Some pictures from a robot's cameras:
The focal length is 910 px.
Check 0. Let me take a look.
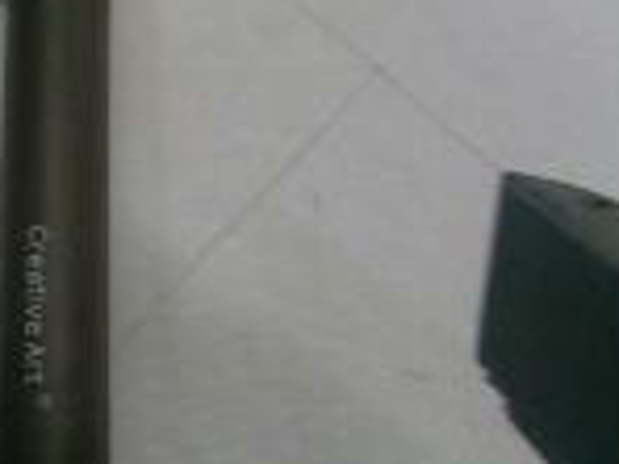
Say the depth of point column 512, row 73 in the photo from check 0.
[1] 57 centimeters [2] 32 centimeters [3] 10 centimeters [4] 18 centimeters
4
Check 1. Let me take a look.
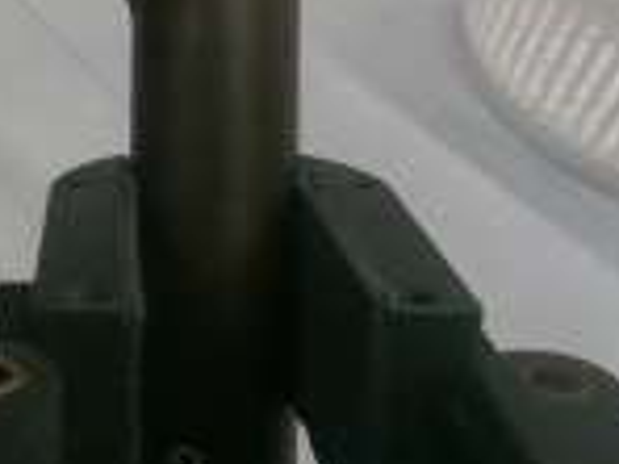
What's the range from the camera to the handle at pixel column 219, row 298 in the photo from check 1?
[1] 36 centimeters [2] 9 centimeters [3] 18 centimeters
2
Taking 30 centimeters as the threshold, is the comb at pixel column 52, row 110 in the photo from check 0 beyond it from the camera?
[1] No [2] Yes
1
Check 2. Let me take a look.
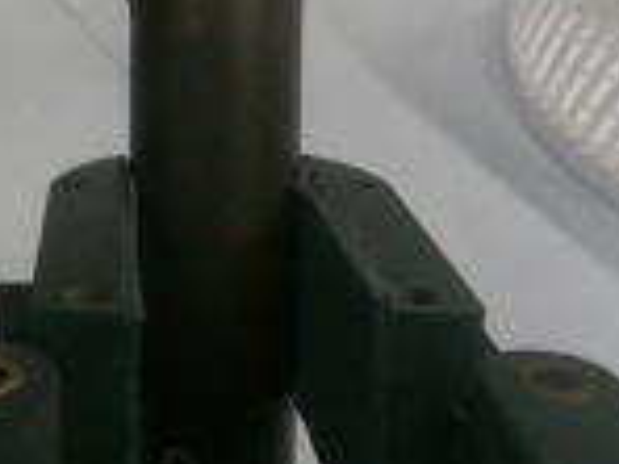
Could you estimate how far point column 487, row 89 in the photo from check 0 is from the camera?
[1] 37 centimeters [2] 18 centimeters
2
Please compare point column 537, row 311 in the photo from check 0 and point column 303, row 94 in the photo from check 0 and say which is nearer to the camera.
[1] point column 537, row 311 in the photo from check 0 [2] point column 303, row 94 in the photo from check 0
1
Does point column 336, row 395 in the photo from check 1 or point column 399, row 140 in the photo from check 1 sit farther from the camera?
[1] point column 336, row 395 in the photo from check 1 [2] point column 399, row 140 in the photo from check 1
2
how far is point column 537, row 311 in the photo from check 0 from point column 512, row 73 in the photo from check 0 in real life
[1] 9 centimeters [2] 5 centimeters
1
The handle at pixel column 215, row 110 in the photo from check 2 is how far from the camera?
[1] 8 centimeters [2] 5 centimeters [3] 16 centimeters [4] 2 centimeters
1
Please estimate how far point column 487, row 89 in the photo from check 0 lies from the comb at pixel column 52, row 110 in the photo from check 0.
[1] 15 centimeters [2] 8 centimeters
2
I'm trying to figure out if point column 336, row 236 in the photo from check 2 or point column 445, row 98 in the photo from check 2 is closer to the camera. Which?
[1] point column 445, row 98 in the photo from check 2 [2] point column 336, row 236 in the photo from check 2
2
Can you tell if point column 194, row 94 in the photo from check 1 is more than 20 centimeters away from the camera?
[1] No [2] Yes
1
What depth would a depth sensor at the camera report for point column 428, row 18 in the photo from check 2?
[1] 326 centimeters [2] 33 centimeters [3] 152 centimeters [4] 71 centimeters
2
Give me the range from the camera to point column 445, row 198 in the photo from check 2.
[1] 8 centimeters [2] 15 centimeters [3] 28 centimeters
3
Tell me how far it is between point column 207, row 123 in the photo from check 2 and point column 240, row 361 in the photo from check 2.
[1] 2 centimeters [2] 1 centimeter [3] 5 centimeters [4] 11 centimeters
1
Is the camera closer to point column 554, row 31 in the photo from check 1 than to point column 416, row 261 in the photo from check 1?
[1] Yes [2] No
2
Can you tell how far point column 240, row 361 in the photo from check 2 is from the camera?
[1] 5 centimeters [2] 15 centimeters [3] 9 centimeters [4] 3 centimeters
3
